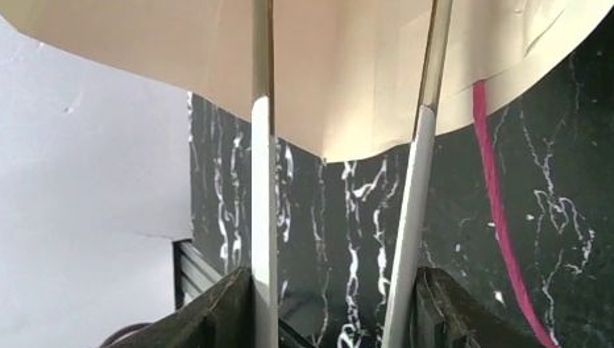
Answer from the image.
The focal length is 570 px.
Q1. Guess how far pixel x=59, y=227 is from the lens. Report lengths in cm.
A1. 69.7

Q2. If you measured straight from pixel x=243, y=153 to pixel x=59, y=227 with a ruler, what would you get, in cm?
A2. 28.9

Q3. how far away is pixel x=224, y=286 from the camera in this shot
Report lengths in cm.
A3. 13.5

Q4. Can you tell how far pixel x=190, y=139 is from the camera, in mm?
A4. 697

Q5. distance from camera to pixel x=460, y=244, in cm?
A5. 28.0

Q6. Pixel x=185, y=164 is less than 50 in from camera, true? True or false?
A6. True.

